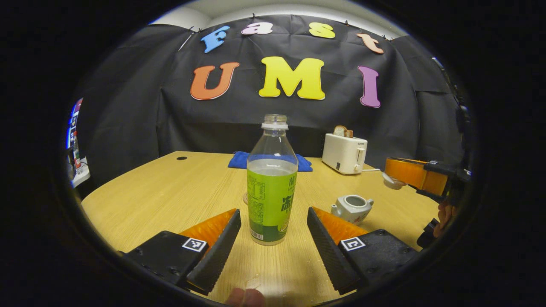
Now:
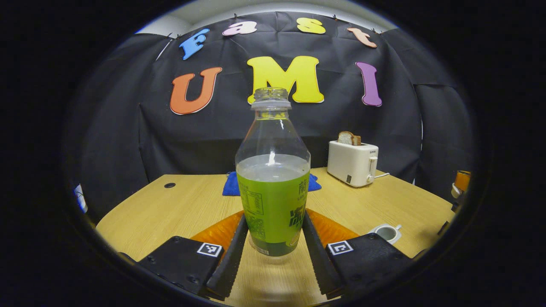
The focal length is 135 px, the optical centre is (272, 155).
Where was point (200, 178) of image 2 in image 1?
[209, 155]
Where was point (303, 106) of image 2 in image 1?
[305, 101]
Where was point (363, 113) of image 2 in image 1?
[360, 112]
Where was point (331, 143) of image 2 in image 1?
[327, 135]
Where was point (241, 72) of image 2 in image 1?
[255, 68]
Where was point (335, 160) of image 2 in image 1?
[329, 149]
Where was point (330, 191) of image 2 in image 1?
[321, 176]
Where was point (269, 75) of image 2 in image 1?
[279, 73]
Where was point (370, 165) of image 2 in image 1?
[358, 155]
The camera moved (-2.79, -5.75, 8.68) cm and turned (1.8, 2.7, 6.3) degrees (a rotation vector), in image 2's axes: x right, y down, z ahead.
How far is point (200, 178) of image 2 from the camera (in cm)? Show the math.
Same point in image 1: (209, 155)
Lens distortion: too large to triangulate
Depth ≈ 52.5 cm
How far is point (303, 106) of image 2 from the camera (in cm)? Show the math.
Same point in image 1: (305, 101)
Lens distortion: too large to triangulate
Depth ≈ 51.9 cm
